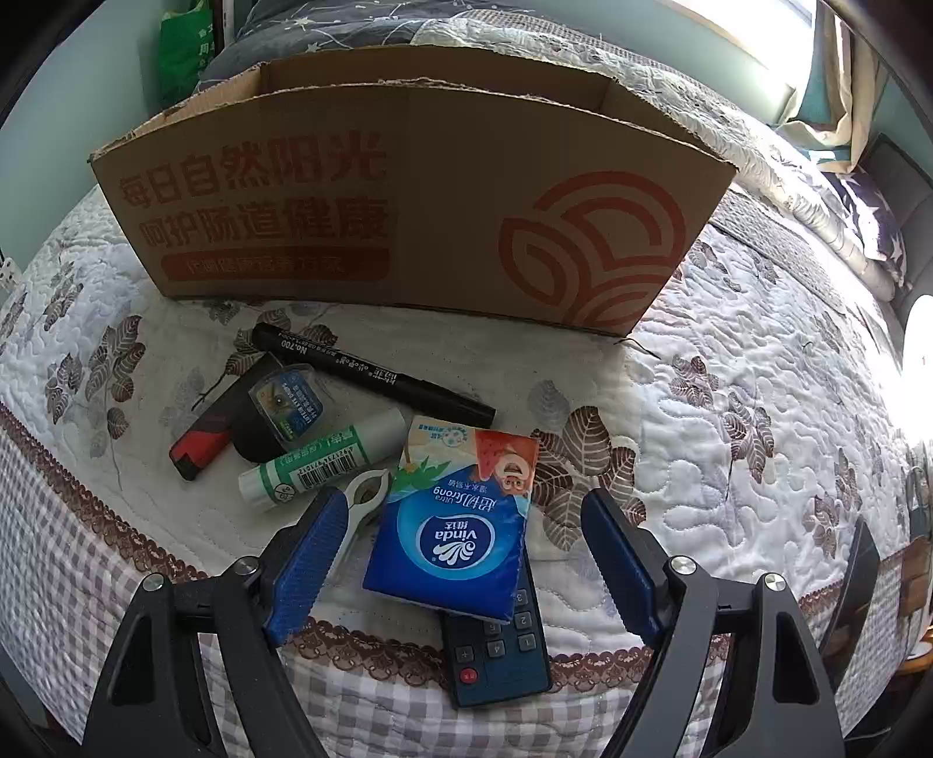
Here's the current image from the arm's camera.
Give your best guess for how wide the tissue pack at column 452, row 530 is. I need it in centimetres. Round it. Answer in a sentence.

The span of the tissue pack at column 452, row 530 from edge to edge is 5 cm.

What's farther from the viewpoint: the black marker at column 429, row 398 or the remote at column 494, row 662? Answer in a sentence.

Of the black marker at column 429, row 398 and the remote at column 494, row 662, the more distant from the viewpoint is the black marker.

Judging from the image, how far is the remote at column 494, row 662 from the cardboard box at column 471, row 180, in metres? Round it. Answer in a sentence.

From the remote at column 494, row 662 to the cardboard box at column 471, row 180 it is 0.19 m.

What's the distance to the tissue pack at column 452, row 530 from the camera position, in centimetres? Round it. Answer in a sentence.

In this image, the depth of the tissue pack at column 452, row 530 is roughly 12 cm.

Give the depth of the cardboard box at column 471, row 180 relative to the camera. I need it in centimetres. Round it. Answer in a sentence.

The cardboard box at column 471, row 180 sits 12 cm from the camera.

